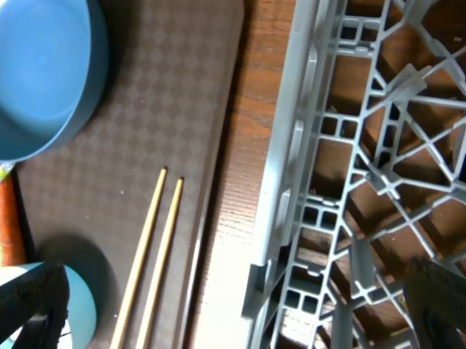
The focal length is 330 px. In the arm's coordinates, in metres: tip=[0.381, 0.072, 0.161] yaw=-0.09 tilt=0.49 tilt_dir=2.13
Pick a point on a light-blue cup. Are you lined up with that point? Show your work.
Light-blue cup: at (82, 312)
Where the gripper would land: (296, 212)
Offset right in the picture ≈ -0.210 m
Offset up in the picture ≈ -0.118 m
Picture right, in the arm's axes = (cos(yaw), sin(yaw)) = (cos(-0.09), sin(-0.09)) = (0.996, -0.090)
Picture up, in the arm's axes = (-sin(yaw), cos(yaw)) = (0.090, 0.996)
Move = offset right × picture right + offset up × picture up = -0.210 × (0.996, -0.090) + (-0.118) × (0.090, 0.996) = (-0.220, -0.099) m
Goal = tip + move = (0.381, 0.072) + (-0.220, -0.099) = (0.161, -0.027) m
Length of the move = √((-0.220)² + (-0.099)²) = 0.241 m
Lined up (within 0.02 m)? 0.241 ≥ 0.02, so no
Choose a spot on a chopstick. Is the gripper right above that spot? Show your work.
Chopstick: at (160, 260)
Where the gripper would land: (296, 212)
Offset right in the picture ≈ -0.130 m
Offset up in the picture ≈ -0.061 m
Picture right, in the arm's axes = (cos(yaw), sin(yaw)) = (cos(-0.09), sin(-0.09)) = (0.996, -0.090)
Picture up, in the arm's axes = (-sin(yaw), cos(yaw)) = (0.090, 0.996)
Move = offset right × picture right + offset up × picture up = -0.130 × (0.996, -0.090) + (-0.061) × (0.090, 0.996) = (-0.135, -0.049) m
Goal = tip + move = (0.381, 0.072) + (-0.135, -0.049) = (0.246, 0.023) m
Length of the move = √((-0.135)² + (-0.049)²) = 0.144 m
Lined up (within 0.02 m)? 0.144 ≥ 0.02, so no
